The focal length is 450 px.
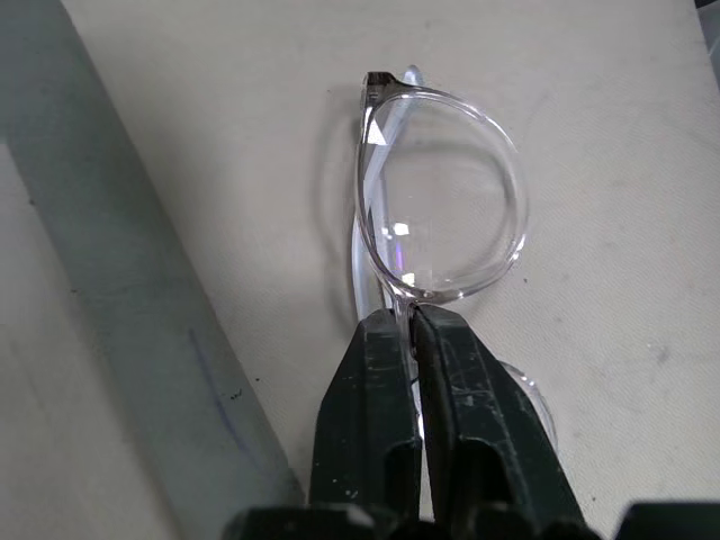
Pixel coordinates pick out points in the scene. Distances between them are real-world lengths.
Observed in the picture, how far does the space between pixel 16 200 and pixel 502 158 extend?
0.149 m

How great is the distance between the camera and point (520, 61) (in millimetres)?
138

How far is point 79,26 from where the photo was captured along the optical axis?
138 mm

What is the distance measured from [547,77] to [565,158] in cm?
2.6

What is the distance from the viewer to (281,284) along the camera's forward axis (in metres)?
0.130

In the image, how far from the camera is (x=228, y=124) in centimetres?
13.7

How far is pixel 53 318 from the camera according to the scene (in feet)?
0.433

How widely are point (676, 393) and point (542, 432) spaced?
0.101m

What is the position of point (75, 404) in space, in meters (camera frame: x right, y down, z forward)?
(-0.085, 0.040, 0.131)

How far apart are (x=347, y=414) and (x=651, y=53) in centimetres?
14.8

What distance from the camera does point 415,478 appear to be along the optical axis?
0.211 feet

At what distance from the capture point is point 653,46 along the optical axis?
0.452ft

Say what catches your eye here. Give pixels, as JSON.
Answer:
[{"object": "glasses", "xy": [444, 197]}]

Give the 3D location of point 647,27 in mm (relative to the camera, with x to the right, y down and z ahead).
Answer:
(90, -77, 138)

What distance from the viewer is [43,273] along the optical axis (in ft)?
0.436
